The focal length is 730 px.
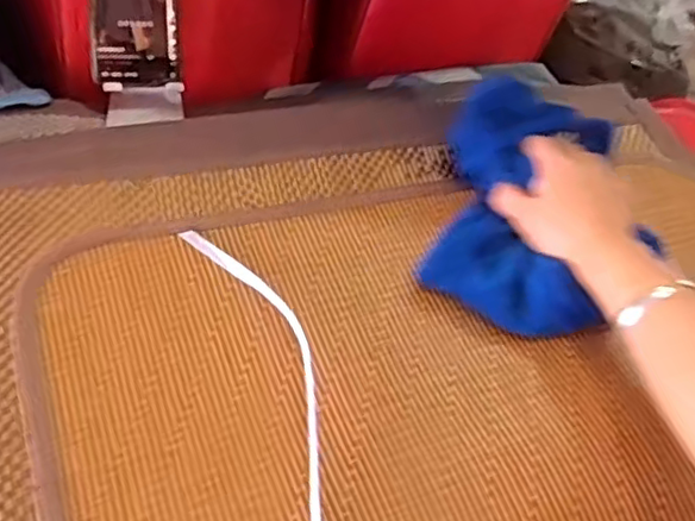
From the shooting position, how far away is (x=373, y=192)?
0.59 meters

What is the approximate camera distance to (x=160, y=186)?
22.07 inches

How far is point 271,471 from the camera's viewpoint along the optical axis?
42.6 centimetres

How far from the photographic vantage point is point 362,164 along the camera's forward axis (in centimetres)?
60.7

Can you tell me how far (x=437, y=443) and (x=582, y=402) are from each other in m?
0.11

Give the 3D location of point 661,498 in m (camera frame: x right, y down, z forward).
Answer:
(0.194, 0.148, 0.457)

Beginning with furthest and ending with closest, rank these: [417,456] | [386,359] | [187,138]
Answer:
[187,138]
[386,359]
[417,456]

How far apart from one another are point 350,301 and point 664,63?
0.84 metres

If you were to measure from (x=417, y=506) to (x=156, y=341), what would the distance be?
0.19 m

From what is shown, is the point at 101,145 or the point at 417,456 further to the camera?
the point at 101,145

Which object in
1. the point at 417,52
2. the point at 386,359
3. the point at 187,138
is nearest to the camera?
the point at 386,359

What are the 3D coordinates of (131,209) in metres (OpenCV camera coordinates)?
(-0.161, -0.038, 0.541)

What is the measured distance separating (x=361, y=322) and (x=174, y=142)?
23.1 centimetres

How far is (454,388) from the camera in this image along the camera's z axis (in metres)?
0.49

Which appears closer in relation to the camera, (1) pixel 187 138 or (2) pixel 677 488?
(2) pixel 677 488

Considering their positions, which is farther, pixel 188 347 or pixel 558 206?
pixel 558 206

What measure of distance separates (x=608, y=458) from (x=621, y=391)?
5.7cm

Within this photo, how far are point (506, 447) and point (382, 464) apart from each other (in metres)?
0.08

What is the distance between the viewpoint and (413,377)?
48.8 centimetres

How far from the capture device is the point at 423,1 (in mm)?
921

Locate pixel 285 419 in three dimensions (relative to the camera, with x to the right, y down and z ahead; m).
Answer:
(-0.039, 0.098, 0.450)

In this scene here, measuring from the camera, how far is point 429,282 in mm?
539

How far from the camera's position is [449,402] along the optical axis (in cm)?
47.9
